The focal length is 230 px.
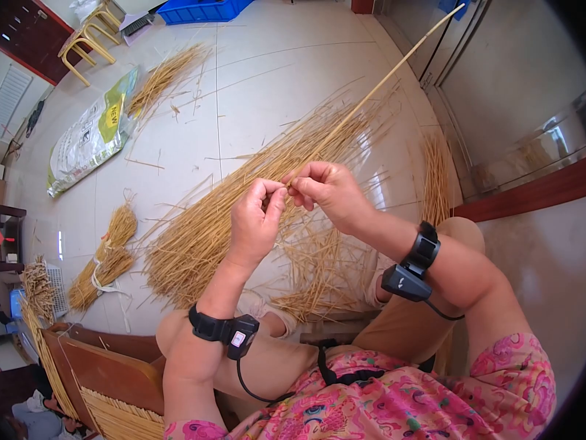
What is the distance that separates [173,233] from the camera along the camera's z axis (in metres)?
0.745

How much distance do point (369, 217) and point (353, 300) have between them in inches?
20.56

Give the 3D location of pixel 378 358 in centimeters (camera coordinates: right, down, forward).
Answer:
(17.1, 26.6, 35.3)

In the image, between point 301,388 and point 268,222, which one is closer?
point 268,222

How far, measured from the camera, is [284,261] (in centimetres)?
72.7

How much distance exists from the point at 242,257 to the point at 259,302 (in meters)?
0.443

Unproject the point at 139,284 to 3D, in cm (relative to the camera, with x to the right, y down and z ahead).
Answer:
(-64.4, 28.2, 76.5)

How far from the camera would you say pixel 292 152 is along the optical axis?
0.729m

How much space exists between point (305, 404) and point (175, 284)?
25.40 inches

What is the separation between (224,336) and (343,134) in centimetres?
69.5

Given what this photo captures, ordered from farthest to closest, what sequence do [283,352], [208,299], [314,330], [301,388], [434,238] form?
[314,330] → [283,352] → [301,388] → [208,299] → [434,238]

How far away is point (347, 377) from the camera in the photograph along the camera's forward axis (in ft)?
1.023

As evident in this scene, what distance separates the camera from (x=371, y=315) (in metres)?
0.648

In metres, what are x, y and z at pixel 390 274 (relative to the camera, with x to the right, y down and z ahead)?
(0.125, 0.069, 0.262)

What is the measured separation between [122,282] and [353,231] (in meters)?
1.008

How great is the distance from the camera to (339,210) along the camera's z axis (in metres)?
0.274

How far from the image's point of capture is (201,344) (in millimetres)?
261

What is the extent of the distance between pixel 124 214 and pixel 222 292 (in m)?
0.753

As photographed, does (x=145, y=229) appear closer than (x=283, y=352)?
No

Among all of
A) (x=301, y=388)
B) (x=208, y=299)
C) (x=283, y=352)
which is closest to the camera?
(x=208, y=299)

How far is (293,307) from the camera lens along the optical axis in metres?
0.703

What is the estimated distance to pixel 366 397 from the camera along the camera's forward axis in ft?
0.719
